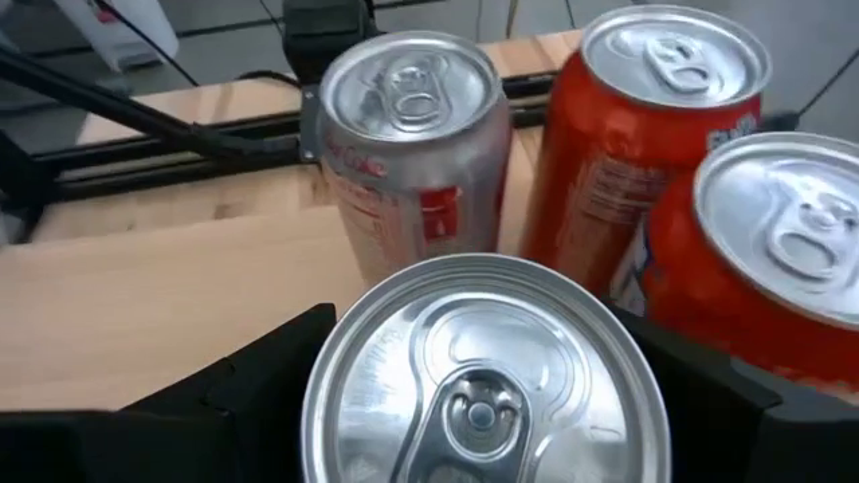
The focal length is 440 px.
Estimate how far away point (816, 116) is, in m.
1.683
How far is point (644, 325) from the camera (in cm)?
8.9
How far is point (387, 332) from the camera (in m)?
0.082
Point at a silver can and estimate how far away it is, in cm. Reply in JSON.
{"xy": [485, 383], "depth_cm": 7.5}
